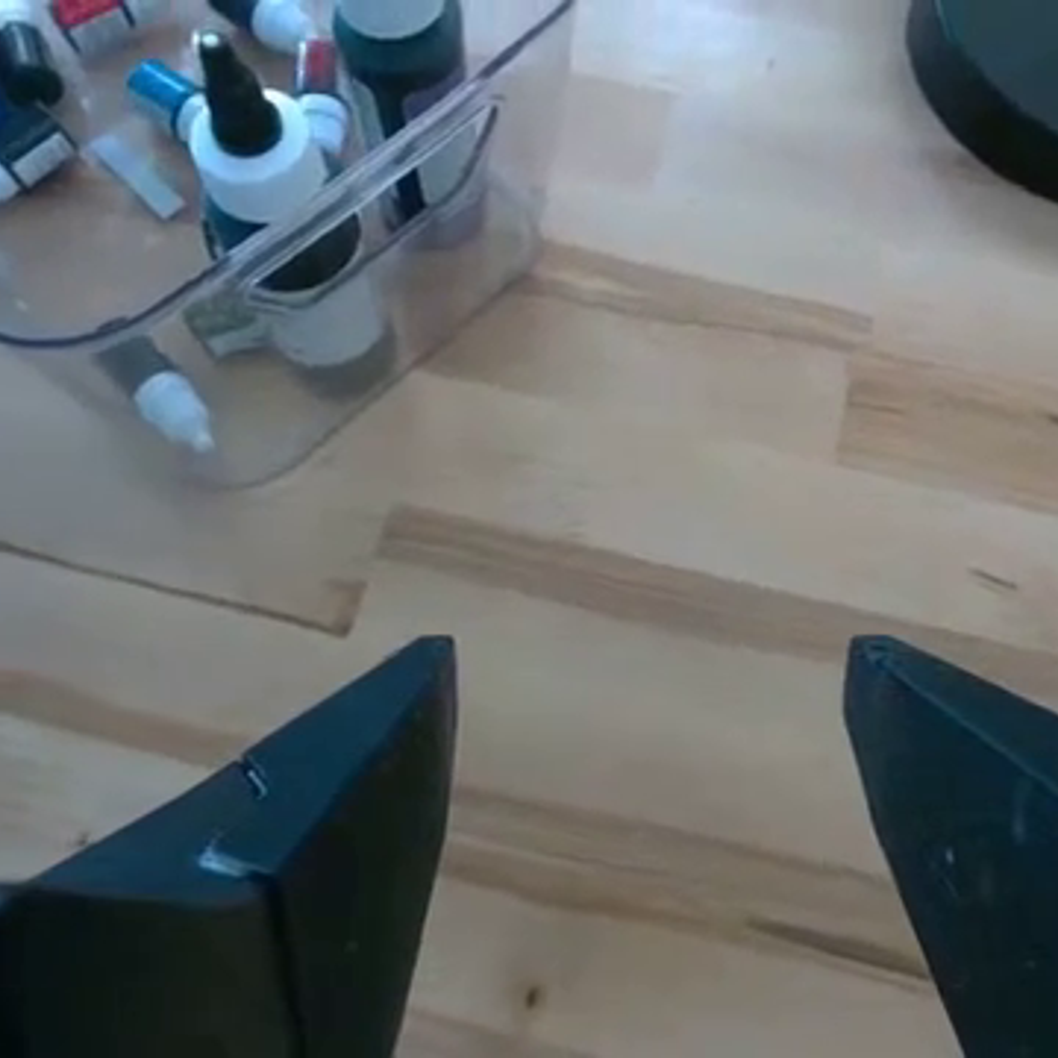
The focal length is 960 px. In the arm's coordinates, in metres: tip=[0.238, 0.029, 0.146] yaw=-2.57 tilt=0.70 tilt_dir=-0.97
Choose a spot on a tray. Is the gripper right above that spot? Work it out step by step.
Tray: pixel (310, 398)
Where the gripper would land: (638, 790)
Offset right in the picture ≈ -0.101 m
Offset up in the picture ≈ 0.118 m
Picture right, in the arm's axes = (cos(yaw), sin(yaw)) = (cos(-2.57), sin(-2.57)) = (-0.841, -0.541)
Picture up, in the arm's axes = (-sin(yaw), cos(yaw)) = (0.541, -0.841)
Move = offset right · picture right + offset up · picture up = -0.101 · (-0.841, -0.541) + 0.118 · (0.541, -0.841) = (0.149, -0.045) m
Target = tip + move = (0.238, 0.029) + (0.149, -0.045) = (0.387, -0.016) m
Distance to move = √(0.149² + (-0.045)²) = 0.156 m
Lined up (within 0.02 m)? 0.156 ≥ 0.02, so no
